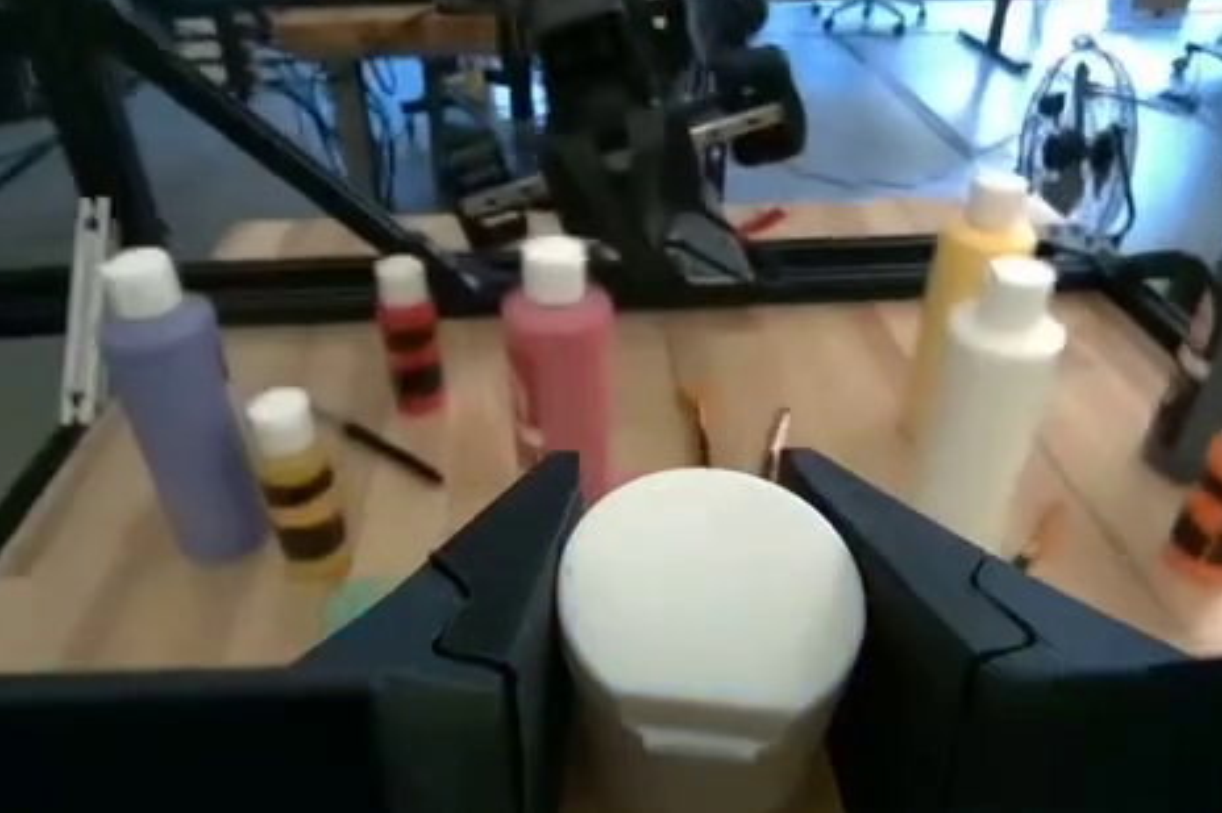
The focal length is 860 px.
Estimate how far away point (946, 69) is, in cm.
406.1
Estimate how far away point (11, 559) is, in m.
0.445
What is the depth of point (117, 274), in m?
0.369
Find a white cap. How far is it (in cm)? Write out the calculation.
Location: (143, 288)
Endpoints: (133, 248), (150, 317)
Apparent size = √((150 − 133)² + (317 − 248)²) = 71 px
Physical size ≈ 3.1 cm
Distance = focal length × physical size / apparent size = 860 × 3.1 / 71 = 37.5 cm
